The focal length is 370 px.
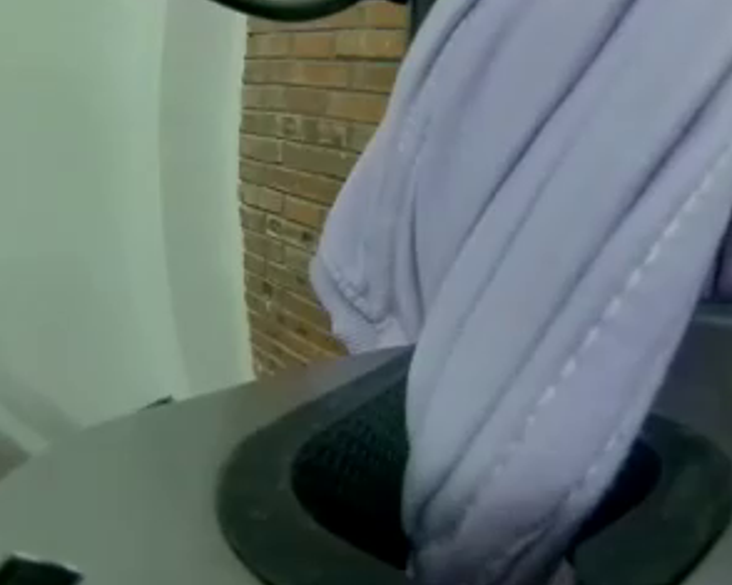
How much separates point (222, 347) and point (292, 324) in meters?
0.245

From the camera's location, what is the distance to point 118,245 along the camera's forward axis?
35.61 inches

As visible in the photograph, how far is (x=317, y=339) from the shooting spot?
0.945 m

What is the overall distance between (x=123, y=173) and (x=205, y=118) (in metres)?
0.237

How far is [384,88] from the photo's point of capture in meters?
0.590

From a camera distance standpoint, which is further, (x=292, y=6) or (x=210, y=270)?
(x=210, y=270)

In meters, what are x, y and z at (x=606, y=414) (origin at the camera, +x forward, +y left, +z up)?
(0.067, -0.045, -0.027)

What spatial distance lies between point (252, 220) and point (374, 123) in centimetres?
44.5

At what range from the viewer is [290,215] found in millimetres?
845

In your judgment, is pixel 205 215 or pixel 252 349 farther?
pixel 252 349

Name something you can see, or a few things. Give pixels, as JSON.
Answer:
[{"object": "garment", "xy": [583, 232]}]

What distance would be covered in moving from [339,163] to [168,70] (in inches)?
16.98

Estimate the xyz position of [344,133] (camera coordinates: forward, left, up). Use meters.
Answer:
(0.676, 0.049, 0.295)

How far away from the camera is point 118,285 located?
94.8 cm

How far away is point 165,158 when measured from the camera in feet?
2.554

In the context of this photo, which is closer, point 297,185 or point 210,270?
point 297,185

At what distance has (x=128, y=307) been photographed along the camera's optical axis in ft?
3.223

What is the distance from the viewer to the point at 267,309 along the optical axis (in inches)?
40.45
